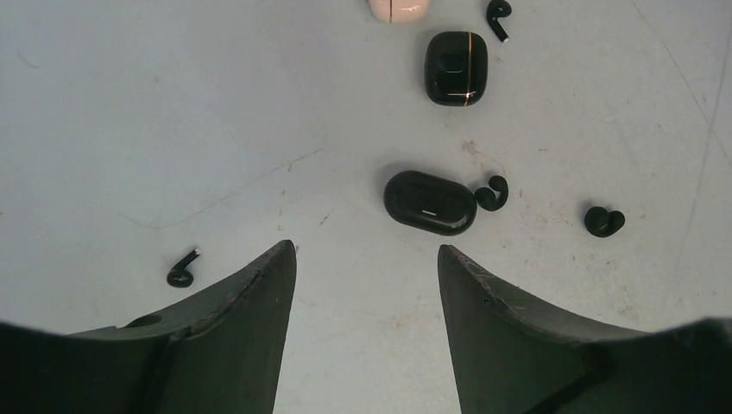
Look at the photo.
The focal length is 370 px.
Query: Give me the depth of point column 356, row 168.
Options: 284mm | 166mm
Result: 284mm
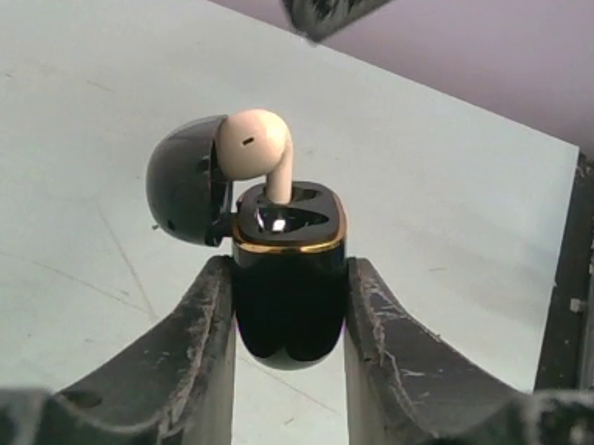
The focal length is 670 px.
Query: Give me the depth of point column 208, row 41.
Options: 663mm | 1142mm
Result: 663mm
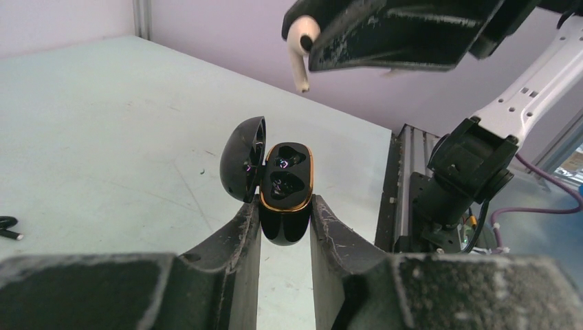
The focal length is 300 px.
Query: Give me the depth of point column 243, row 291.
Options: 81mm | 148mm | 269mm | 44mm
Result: 81mm
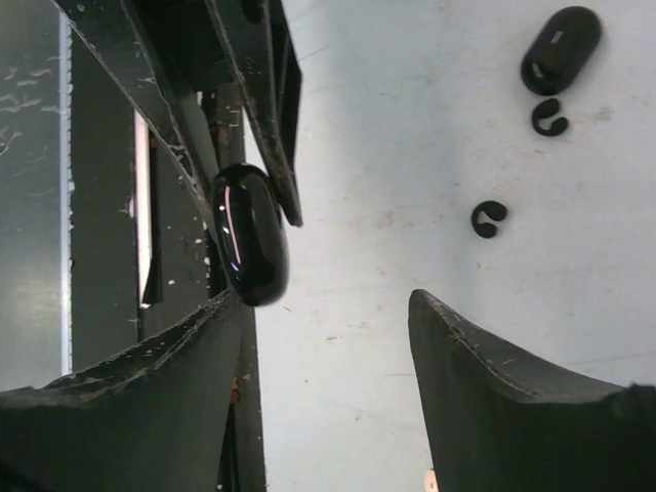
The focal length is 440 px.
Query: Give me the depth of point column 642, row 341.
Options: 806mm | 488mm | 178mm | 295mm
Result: 295mm
